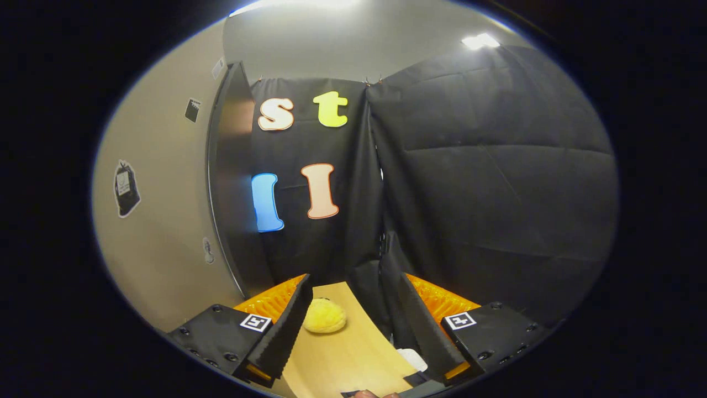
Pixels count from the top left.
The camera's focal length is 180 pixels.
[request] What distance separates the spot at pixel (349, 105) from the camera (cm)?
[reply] 90.9
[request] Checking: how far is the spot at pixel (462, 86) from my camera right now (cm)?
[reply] 42.8
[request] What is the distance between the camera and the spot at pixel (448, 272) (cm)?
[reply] 60.2
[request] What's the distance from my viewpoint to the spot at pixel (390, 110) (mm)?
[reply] 767
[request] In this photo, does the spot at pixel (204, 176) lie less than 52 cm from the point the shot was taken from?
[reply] Yep.
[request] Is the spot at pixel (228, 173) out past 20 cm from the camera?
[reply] Yep.
